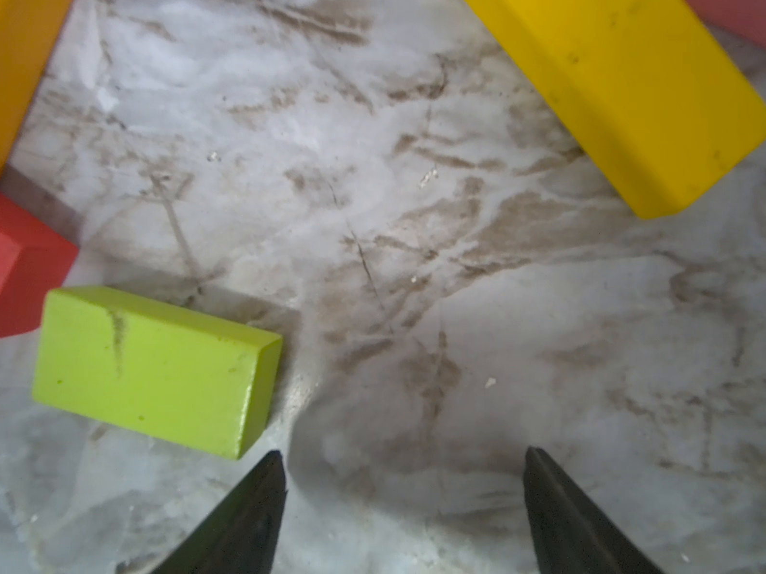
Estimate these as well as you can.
How far are the fingers' ends from the green block in inches? Return JSON.
=> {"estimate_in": 3.0}
